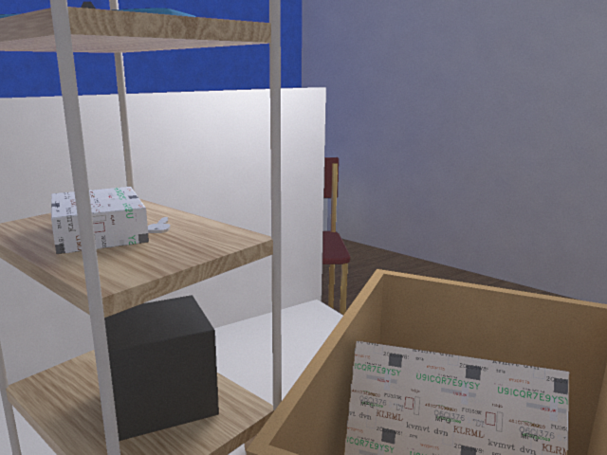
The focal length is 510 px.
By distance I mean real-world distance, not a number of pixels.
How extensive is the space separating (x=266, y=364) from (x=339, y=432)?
31.8cm

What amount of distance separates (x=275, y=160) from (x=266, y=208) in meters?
0.600

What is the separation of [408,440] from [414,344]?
8.64 inches

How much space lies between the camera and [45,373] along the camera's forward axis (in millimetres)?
526

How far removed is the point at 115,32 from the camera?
0.939 feet

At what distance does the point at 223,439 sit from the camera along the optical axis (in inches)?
17.30

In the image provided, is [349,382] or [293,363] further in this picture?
[293,363]

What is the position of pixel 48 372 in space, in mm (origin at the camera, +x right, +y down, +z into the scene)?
(-275, 156, 527)

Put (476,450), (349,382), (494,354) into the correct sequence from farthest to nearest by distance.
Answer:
(494,354), (349,382), (476,450)

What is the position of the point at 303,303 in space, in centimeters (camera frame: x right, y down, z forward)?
(0.0, 16.9, 112.3)

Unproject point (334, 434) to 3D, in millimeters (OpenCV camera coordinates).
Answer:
(34, 231, 569)

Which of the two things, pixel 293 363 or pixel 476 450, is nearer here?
pixel 476 450

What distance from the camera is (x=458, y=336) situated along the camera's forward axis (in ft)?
2.306

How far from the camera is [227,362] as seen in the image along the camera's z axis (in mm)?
890

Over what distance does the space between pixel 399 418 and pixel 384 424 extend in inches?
0.68

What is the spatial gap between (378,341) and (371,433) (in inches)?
8.56

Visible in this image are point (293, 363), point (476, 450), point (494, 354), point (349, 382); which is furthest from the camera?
point (293, 363)

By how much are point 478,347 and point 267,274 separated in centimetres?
47.2

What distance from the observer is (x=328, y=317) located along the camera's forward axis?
3.494 feet

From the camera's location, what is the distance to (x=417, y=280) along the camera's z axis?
70.3cm

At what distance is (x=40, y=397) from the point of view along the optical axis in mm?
485

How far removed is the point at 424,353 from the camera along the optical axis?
1.763ft
